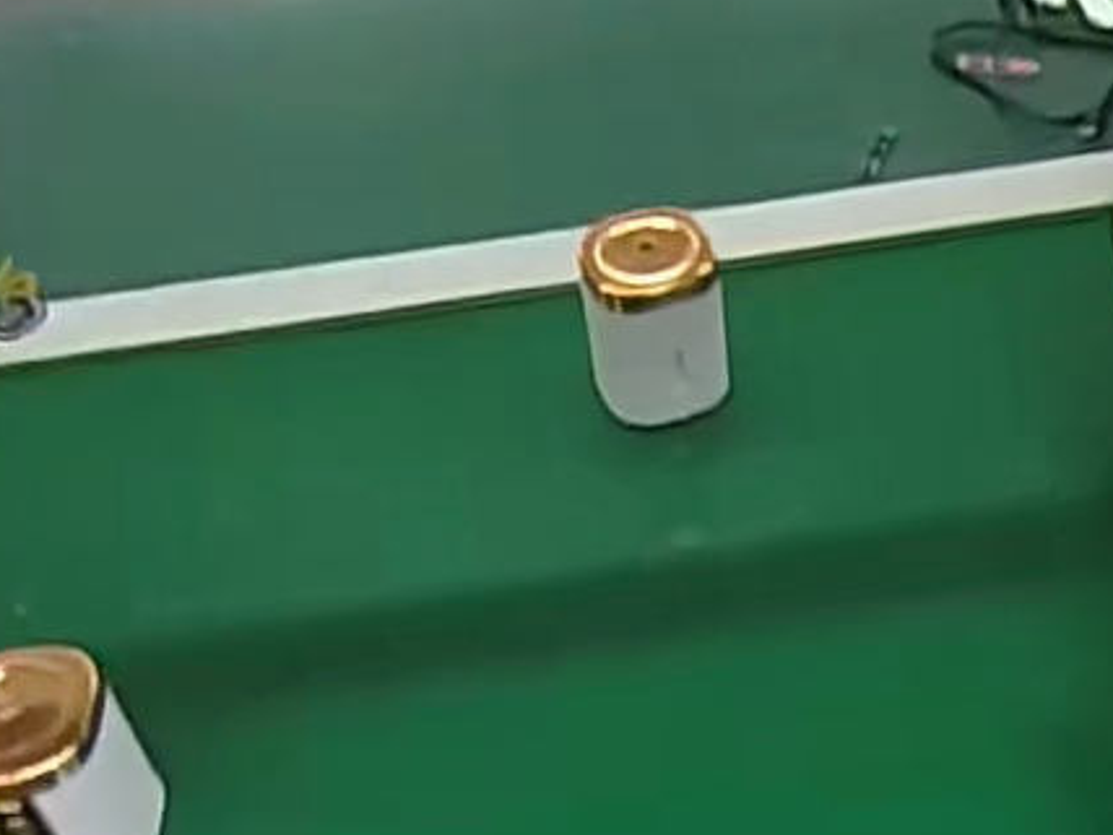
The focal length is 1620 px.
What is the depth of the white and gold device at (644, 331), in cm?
68.3
